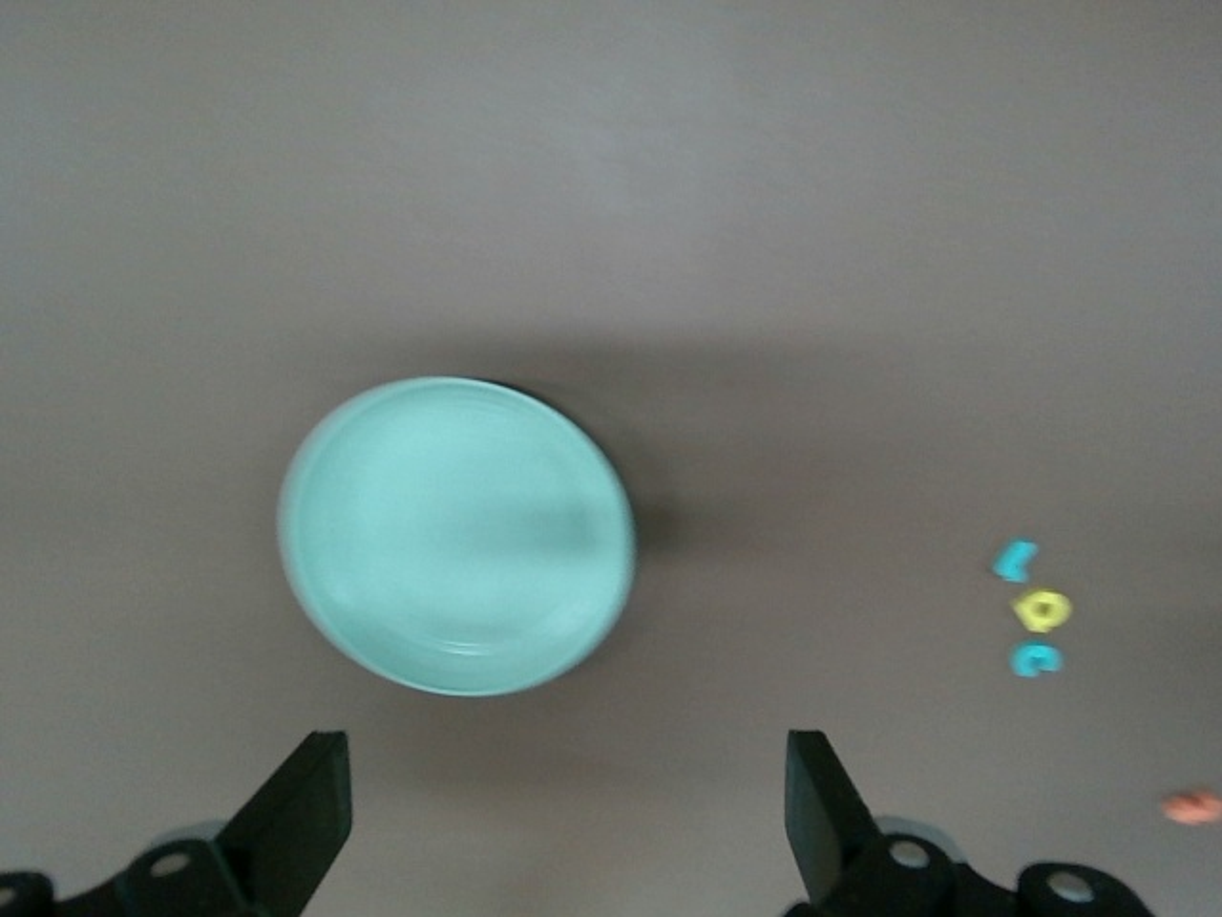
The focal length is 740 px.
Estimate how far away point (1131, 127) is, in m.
0.385
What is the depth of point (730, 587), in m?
0.460
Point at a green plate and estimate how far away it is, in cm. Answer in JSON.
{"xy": [455, 520], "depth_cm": 44.3}
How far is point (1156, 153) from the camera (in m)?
0.389
